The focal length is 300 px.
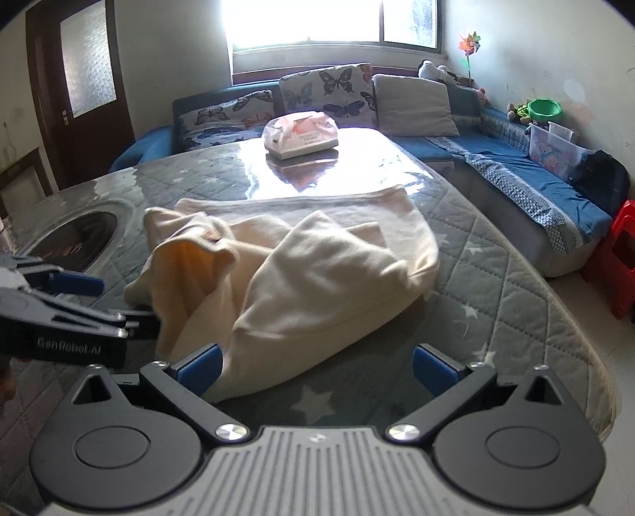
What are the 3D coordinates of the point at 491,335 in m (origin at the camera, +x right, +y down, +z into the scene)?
(0.129, 0.044, 0.189)

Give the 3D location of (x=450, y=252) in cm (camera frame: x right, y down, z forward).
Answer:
(12.8, -2.3, 26.5)

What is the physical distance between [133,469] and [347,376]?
151 millimetres

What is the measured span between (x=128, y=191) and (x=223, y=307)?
0.427 m

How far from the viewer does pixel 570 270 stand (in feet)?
3.534

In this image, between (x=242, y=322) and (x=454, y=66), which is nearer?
(x=242, y=322)

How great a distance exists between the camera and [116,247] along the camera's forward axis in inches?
12.02

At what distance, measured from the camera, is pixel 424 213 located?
31.8cm

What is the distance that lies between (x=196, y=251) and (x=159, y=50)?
2.110 meters

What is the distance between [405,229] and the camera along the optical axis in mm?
274

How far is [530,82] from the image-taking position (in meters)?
1.329

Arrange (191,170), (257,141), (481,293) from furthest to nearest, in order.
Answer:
1. (257,141)
2. (191,170)
3. (481,293)

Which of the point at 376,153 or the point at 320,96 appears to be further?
the point at 320,96

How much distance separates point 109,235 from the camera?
33.3 centimetres

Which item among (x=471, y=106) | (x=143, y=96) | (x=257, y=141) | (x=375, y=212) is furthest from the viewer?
(x=471, y=106)

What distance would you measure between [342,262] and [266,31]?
2753 mm

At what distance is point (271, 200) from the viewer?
0.350 m

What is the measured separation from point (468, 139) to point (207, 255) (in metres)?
2.070

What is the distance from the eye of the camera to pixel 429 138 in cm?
166.6

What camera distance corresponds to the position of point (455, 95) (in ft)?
5.703

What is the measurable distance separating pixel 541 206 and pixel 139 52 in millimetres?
2511

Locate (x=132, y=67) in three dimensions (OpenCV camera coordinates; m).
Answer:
(-1.255, -1.415, 1.328)

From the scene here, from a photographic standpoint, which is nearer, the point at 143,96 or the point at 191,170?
the point at 191,170
